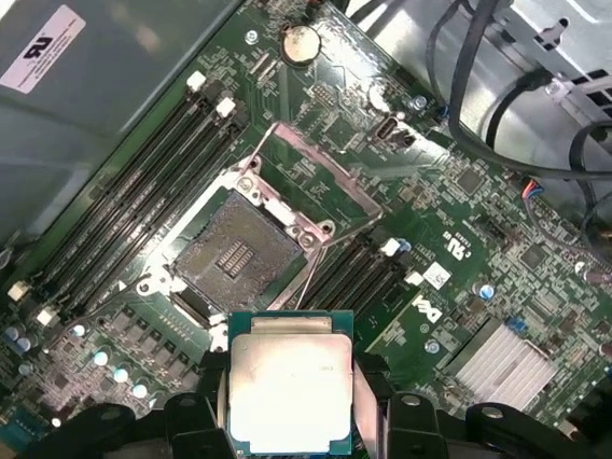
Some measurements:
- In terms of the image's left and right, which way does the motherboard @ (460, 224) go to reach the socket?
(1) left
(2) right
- (1) left
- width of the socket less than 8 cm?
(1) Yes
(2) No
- (1) Yes
